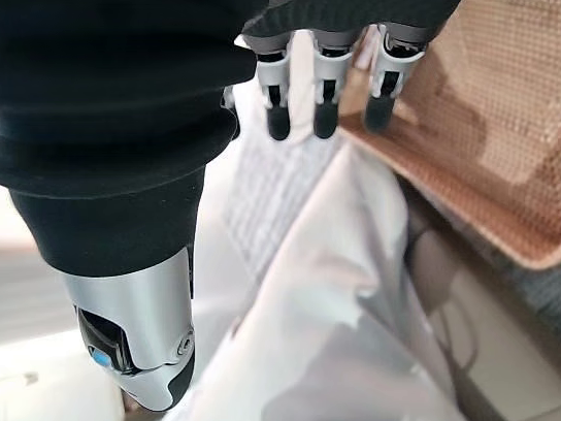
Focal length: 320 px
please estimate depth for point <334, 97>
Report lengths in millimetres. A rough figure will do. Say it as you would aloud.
One hundred fifty-four millimetres
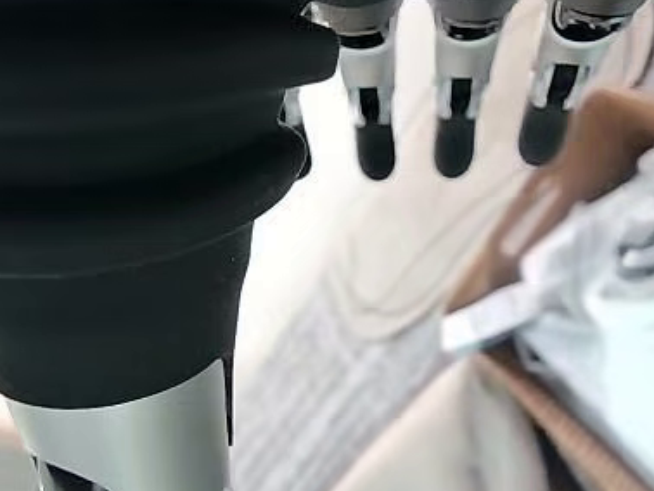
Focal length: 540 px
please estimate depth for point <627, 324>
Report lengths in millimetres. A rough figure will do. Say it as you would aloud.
Three hundred ninety-two millimetres
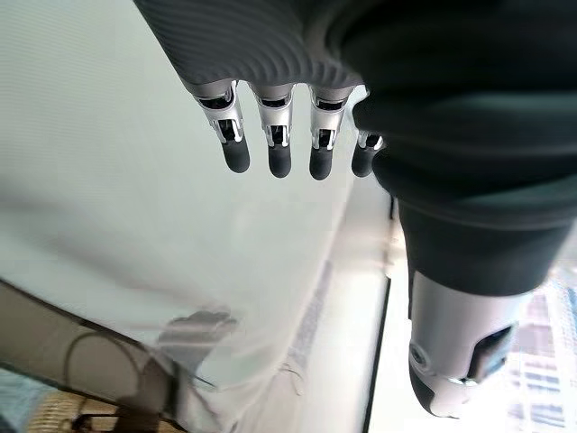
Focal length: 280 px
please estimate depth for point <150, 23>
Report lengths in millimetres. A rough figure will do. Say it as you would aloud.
Seventy-two millimetres
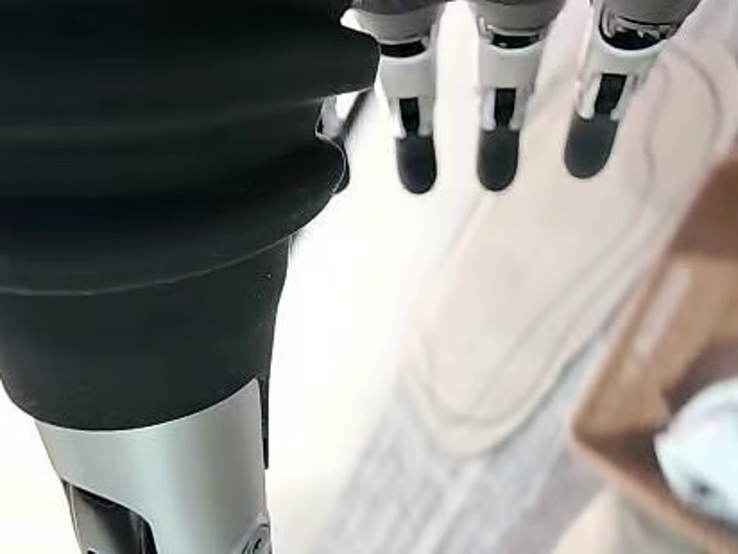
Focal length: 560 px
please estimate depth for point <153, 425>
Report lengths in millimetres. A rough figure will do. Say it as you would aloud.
Fifty-eight millimetres
